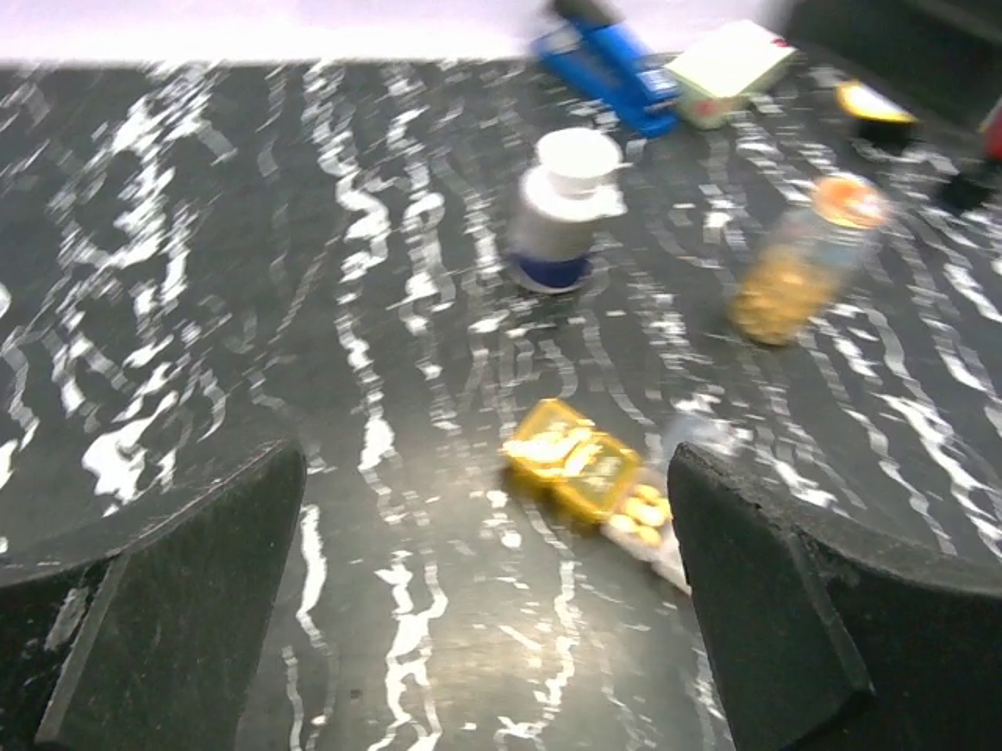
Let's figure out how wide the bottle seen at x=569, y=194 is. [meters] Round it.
Maybe 0.05 meters.
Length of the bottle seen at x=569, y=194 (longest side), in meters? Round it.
My estimate is 0.10 meters.
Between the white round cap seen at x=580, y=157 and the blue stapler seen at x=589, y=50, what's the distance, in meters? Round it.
Roughly 0.24 meters.
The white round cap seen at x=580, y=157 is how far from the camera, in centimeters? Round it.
The camera is 32 centimeters from the white round cap seen at x=580, y=157.
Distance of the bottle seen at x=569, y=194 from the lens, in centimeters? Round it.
About 33 centimeters.
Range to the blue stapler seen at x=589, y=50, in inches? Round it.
Roughly 20 inches.
